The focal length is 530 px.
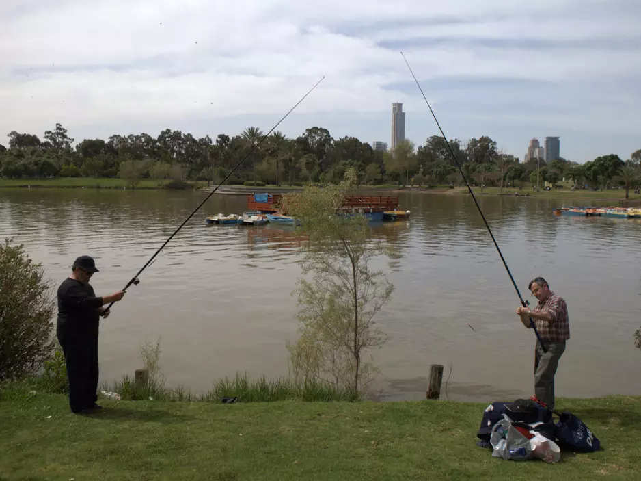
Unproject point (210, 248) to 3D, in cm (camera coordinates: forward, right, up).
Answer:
(3206, -657, -45)

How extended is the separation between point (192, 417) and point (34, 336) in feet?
14.8

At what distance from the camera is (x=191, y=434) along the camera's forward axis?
20.2 feet

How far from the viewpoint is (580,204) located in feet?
249

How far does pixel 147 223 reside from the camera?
4441 cm

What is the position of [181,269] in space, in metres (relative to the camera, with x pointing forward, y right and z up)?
(24.75, -6.43, -1.33)

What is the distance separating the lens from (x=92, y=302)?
253 inches

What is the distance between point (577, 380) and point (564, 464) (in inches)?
287

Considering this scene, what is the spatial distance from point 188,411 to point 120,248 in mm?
25844

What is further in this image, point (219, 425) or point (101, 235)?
point (101, 235)

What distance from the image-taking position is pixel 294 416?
7.04 m

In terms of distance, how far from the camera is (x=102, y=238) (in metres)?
34.7

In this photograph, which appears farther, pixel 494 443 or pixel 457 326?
pixel 457 326

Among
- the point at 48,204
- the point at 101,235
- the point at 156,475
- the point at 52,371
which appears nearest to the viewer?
the point at 156,475

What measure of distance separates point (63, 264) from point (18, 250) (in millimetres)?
16473

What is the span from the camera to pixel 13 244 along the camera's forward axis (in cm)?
2953

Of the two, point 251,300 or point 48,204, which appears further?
point 48,204

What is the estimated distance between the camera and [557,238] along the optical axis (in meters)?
39.5

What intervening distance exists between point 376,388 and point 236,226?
114 feet

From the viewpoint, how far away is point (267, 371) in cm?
1232

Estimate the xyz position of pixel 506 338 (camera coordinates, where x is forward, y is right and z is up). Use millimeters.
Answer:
(15141, 5251, -2766)

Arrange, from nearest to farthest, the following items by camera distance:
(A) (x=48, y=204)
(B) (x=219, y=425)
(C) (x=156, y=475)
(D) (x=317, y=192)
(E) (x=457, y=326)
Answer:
(C) (x=156, y=475), (B) (x=219, y=425), (D) (x=317, y=192), (E) (x=457, y=326), (A) (x=48, y=204)

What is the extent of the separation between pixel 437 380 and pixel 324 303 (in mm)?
3442
